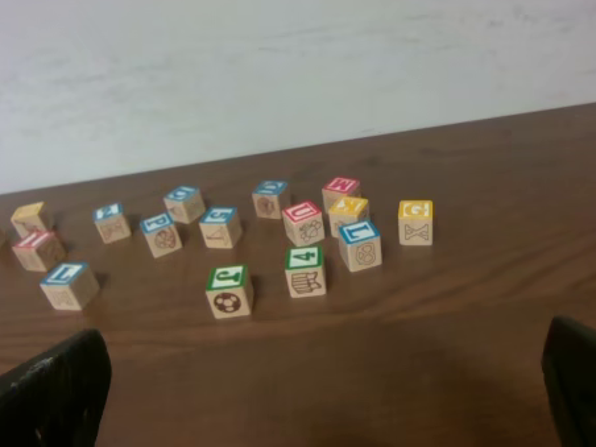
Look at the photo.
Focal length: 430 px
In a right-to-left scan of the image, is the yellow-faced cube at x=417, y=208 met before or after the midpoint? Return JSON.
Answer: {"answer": "before"}
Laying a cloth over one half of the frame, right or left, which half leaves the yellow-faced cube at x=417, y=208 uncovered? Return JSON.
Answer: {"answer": "left"}
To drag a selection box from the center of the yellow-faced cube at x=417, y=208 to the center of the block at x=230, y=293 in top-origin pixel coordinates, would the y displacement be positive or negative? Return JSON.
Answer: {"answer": "positive"}
